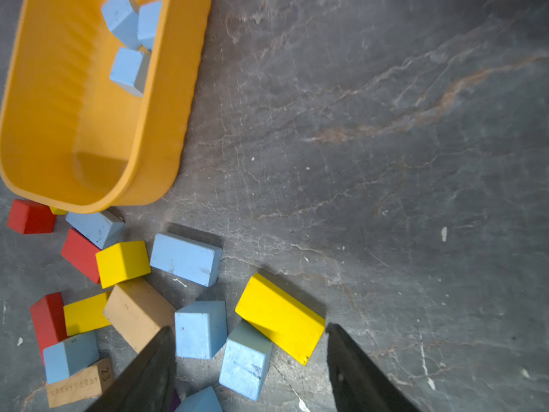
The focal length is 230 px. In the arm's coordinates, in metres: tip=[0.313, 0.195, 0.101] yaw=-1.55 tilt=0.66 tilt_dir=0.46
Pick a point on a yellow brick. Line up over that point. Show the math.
Yellow brick: at (278, 317)
Going straight down, the gripper lands at: (285, 292)
Gap right in the picture ≈ -0.004 m
Gap up in the picture ≈ -0.016 m
Picture right, in the arm's axes = (cos(yaw), sin(yaw)) = (cos(-1.55), sin(-1.55)) = (0.021, -1.000)
Picture up, in the arm's axes = (-sin(yaw), cos(yaw)) = (1.000, 0.021)
Move = gap right · picture right + gap up · picture up = -0.004 · (0.021, -1.000) + (-0.016) · (1.000, 0.021) = (-0.016, 0.004) m
New position = tip + move = (0.313, 0.195) + (-0.016, 0.004) = (0.297, 0.199) m
Distance to move = √((-0.016)² + 0.004²) = 0.016 m
Lined up before moving (within 0.02 m)? 0.016 < 0.02, so yes
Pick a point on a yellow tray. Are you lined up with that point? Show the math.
Yellow tray: at (160, 124)
Going straight down, the gripper lands at: (285, 292)
Gap right in the picture ≈ -0.086 m
Gap up in the picture ≈ 0.115 m
Picture right, in the arm's axes = (cos(yaw), sin(yaw)) = (cos(-1.55), sin(-1.55)) = (0.021, -1.000)
Picture up, in the arm's axes = (-sin(yaw), cos(yaw)) = (1.000, 0.021)
Move = gap right · picture right + gap up · picture up = -0.086 · (0.021, -1.000) + 0.115 · (1.000, 0.021) = (0.113, 0.088) m
New position = tip + move = (0.313, 0.195) + (0.113, 0.088) = (0.426, 0.283) m
Distance to move = √(0.113² + 0.088²) = 0.143 m
Lined up (within 0.02 m)? 0.143 ≥ 0.02, so no
